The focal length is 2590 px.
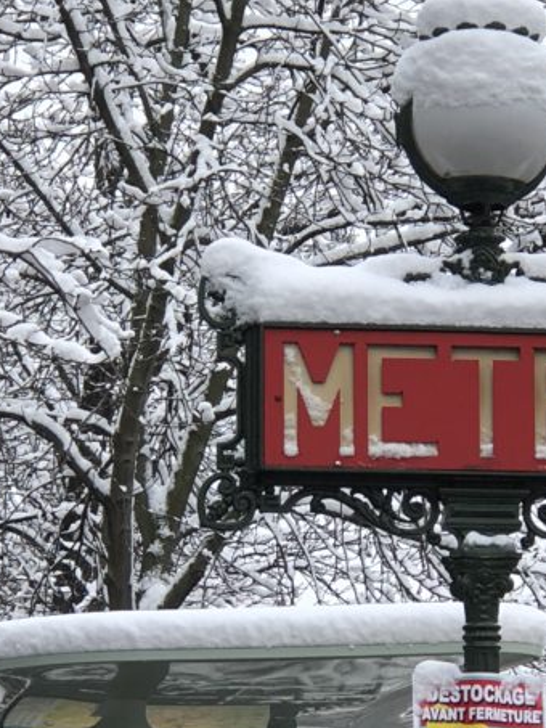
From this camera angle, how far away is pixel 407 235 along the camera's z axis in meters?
15.3

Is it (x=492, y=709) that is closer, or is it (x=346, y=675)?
(x=492, y=709)

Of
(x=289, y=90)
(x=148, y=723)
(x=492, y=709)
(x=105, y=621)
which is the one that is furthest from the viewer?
(x=289, y=90)

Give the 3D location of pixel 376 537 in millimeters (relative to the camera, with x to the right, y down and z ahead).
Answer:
(620, 1037, 15487)

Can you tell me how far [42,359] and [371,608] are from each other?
230 inches

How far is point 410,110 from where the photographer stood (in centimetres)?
751

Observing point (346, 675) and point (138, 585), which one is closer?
point (346, 675)

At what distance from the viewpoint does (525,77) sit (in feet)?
24.2

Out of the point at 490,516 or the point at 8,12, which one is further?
the point at 8,12

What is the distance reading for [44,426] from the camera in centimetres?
1525

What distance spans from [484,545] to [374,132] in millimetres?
9233

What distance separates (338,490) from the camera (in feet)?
23.9

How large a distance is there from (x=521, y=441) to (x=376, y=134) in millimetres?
9188

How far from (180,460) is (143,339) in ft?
8.10

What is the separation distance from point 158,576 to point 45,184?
2.60 meters

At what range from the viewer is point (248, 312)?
7.24 metres

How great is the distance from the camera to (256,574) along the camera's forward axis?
1912 centimetres

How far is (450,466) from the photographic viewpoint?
7212 millimetres

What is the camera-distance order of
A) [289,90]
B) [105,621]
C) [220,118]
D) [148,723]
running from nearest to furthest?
[105,621] → [148,723] → [220,118] → [289,90]

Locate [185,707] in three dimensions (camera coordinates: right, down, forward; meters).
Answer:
(-0.38, 1.50, 11.26)

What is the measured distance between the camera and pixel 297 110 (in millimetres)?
17076

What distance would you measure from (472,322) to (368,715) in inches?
199

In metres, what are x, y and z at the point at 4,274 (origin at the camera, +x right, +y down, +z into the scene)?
(-1.48, -0.49, 14.34)
